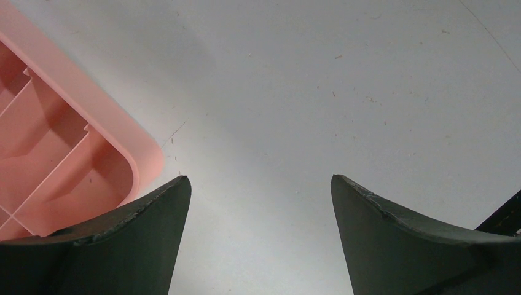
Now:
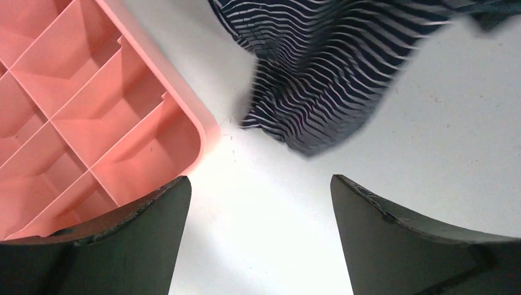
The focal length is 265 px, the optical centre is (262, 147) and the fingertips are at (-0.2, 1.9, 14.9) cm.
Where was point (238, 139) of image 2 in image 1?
[182, 159]
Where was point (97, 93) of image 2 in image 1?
[15, 127]
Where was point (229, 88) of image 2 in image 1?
[166, 106]
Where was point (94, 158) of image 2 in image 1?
[19, 201]
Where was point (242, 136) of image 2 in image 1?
[187, 156]
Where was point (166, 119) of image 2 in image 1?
[99, 148]
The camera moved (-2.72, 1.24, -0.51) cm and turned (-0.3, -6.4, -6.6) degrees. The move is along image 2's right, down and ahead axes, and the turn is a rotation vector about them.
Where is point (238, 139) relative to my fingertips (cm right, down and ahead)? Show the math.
Same point in image 1: (182, 159)
Lens distortion: small
With the camera's turn undone = (182, 159) rotated by (0.3, 6.4, 6.6) degrees = (213, 150)
Disparity in x = 213 − 238 = -25 px
Pixels from centre = 213 − 262 = -49 px
Depth = (focal length × move right − pixels from centre × move ahead) / disparity = (265 × (-2.72) − (-49) × (-0.51)) / (-25) = (-720.8 − 24.99) / (-25) = -745.79 / (-25) = 29.8 cm
Right of the camera = (x − centre x) × depth / focal length = (238 − 262) × 29.8 / 265 = -2.7 cm
Down from the camera = (y − centre y) × depth / focal length = (139 − 147) × 29.8 / 265 = -0.9 cm
Offset = (right, down, depth) − fingertips = (-2.7, -0.9, 29.8) − (-0.2, 1.9, 14.9) = (-2.5, -2.8, 14.9) cm
Between the fingers? no
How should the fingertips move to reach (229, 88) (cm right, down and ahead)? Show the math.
Same point in image 1: (166, 106)
Lens distortion: small
With the camera's turn undone = (166, 106) rotated by (0.3, 6.4, 6.6) degrees = (203, 97)
Disparity in x = 203 − 229 = -26 px
Pixels from centre = 203 − 262 = -59 px
Depth = (focal length × move right − pixels from centre × move ahead) / disparity = (265 × (-2.72) − (-59) × (-0.51)) / (-26) = (-720.8 − 30.09) / (-26) = -750.89 / (-26) = 28.9 cm
Right of the camera = (x − centre x) × depth / focal length = (229 − 262) × 28.9 / 265 = -3.6 cm
Down from the camera = (y − centre y) × depth / focal length = (88 − 147) × 28.9 / 265 = -6.4 cm
Offset = (right, down, depth) − fingertips = (-3.6, -6.4, 28.9) − (-0.2, 1.9, 14.9) = (-3.4, -8.3, 14.0) cm
Between the fingers? no
